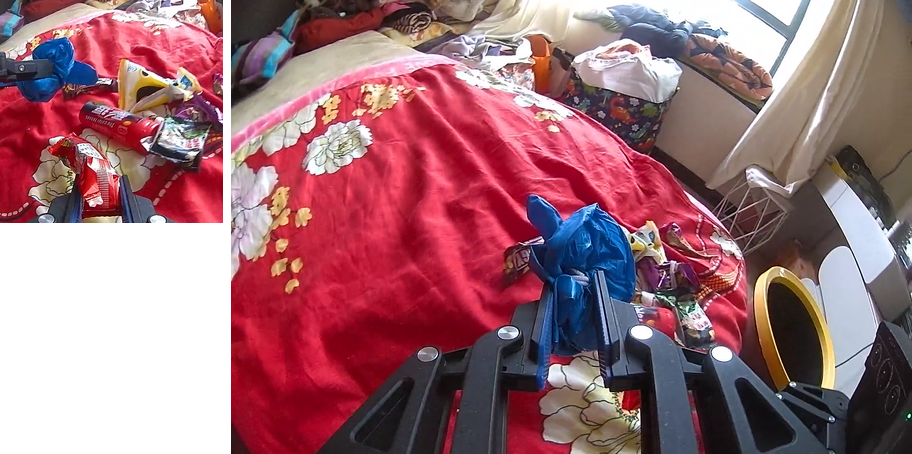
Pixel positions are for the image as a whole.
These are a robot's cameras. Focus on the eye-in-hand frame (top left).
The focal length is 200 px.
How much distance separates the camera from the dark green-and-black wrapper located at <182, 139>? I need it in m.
roughly 0.180 m
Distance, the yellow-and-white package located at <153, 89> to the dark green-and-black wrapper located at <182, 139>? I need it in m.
roughly 0.086 m
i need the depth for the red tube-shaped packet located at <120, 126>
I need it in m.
roughly 0.199 m
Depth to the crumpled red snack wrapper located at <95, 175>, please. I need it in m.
roughly 0.098 m
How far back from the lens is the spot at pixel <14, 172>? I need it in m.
roughly 0.207 m
